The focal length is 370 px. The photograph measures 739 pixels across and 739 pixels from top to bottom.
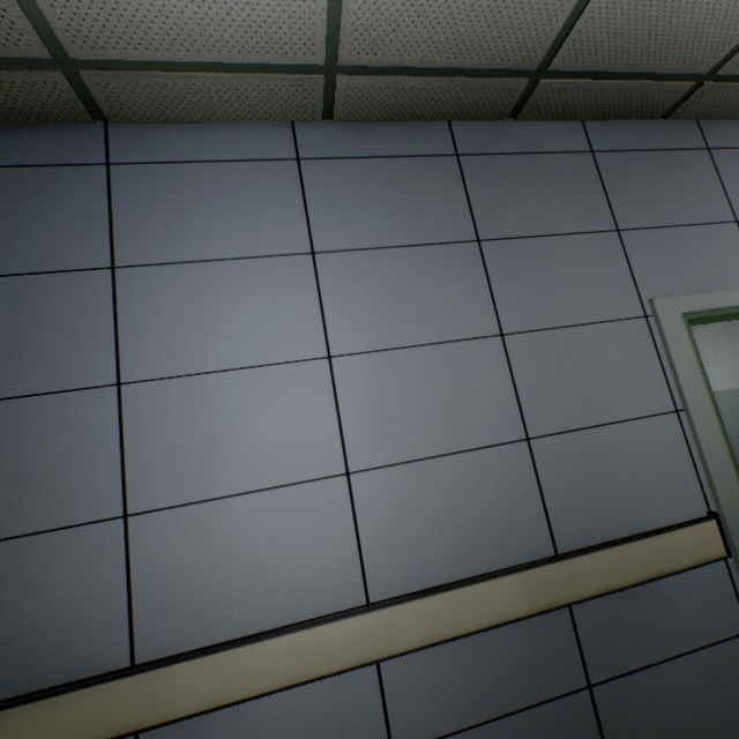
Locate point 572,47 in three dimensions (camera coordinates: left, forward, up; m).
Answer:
(-0.91, 1.66, 1.45)

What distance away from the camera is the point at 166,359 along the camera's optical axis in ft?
4.82

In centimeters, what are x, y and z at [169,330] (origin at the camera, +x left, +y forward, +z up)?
(81, 149, 16)

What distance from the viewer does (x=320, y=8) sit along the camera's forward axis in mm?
1348

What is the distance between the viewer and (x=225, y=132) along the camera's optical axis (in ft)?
5.65

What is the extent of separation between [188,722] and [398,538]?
0.91 metres

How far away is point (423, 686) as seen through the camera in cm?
137

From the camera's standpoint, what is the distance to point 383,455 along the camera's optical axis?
5.01 feet

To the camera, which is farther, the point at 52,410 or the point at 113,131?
the point at 113,131

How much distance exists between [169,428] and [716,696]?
249 centimetres

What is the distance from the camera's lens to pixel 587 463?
167 centimetres

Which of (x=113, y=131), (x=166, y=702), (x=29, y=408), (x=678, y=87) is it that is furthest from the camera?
(x=678, y=87)

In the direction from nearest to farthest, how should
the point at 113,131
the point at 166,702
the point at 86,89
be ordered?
the point at 166,702 → the point at 86,89 → the point at 113,131

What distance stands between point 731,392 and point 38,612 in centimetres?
544

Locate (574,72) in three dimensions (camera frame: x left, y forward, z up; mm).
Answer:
(-1000, 1803, 1451)

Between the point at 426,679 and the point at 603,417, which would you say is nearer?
the point at 426,679

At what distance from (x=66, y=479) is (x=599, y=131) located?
3078mm

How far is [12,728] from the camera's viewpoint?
1116 millimetres

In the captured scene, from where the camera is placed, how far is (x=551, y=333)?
1779 millimetres

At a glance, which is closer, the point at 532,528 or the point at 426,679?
the point at 426,679

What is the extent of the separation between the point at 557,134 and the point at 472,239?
0.89 meters

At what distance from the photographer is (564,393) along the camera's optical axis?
1.72 metres

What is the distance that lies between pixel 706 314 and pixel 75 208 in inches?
120
